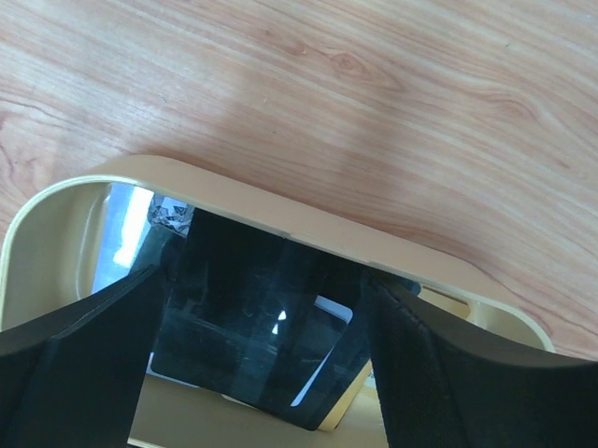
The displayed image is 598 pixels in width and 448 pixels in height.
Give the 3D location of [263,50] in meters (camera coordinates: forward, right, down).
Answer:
(0.141, -0.013, -0.061)

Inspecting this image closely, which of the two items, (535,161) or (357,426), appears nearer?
(535,161)

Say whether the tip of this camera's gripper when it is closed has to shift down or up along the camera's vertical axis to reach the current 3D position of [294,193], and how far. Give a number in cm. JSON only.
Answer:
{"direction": "up", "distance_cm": 3.1}

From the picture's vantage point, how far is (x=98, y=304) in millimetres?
99

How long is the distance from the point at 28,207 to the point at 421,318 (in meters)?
0.113

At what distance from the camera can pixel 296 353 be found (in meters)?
0.167

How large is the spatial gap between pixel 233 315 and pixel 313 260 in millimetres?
40

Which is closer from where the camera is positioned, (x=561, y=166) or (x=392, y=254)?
(x=392, y=254)

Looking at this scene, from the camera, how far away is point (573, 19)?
0.142 meters

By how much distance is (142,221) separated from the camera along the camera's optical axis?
0.500 feet

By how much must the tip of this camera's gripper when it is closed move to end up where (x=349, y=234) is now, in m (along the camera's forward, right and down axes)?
(-0.005, 0.033, -0.015)

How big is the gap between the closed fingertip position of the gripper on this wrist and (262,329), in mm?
29

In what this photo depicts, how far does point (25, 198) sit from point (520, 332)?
19.6 centimetres

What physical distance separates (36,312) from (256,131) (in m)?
0.108

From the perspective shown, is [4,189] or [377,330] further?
[4,189]

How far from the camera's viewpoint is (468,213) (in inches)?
6.51

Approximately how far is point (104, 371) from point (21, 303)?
0.062 metres

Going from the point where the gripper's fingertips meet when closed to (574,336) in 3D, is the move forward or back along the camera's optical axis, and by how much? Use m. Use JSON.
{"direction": "forward", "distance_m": 0.039}

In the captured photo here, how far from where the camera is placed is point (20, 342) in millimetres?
73

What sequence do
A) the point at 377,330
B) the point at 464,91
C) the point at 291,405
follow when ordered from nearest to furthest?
the point at 377,330, the point at 464,91, the point at 291,405

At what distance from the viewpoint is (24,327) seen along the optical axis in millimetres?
83

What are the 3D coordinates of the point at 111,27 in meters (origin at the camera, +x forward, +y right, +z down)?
(0.137, -0.066, -0.070)

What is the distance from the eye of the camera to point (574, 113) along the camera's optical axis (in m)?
0.153

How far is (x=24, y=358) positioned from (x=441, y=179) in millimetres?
145

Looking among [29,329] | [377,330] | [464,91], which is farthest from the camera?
[464,91]

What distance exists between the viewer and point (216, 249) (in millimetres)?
150

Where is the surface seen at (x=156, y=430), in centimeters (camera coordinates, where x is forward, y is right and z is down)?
(15.4, -5.6, 8.1)
